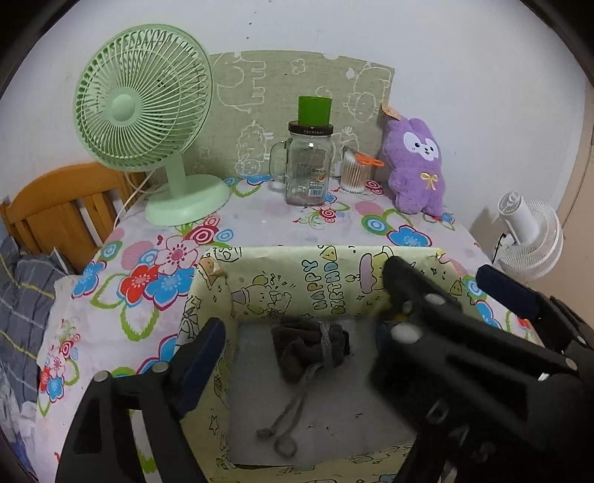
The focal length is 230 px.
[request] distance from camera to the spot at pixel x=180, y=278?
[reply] about 255 mm
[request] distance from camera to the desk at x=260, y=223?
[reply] about 348 mm
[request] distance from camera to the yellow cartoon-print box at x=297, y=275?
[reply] about 166 mm
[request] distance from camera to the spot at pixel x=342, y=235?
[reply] about 336 mm
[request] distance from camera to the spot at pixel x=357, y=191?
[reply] about 444 mm
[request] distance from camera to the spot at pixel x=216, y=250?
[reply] about 150 mm
